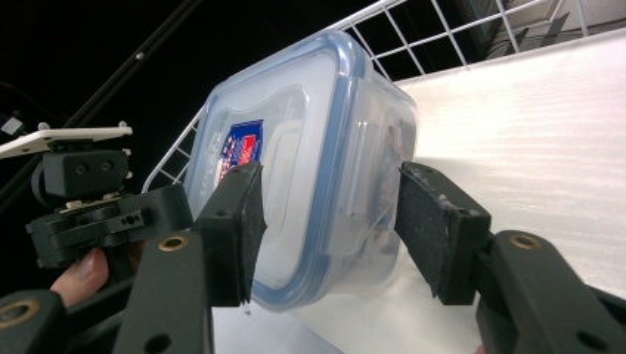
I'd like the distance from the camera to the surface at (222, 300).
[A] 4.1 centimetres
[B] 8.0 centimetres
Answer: B
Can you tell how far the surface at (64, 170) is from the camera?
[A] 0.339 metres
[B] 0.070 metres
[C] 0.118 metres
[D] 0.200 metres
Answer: D
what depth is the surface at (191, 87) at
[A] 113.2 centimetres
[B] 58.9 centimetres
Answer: A
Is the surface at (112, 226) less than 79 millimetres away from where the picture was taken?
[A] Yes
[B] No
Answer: B
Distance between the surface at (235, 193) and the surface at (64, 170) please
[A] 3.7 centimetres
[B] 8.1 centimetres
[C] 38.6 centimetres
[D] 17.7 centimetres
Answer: D
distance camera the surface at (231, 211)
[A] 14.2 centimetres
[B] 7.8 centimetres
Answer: B
